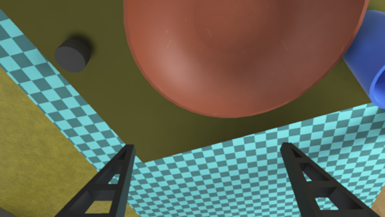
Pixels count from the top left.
lateral move to align with the cap: left 12.7 centimeters
the cap depth along approach from the gripper tips: 12.4 centimeters
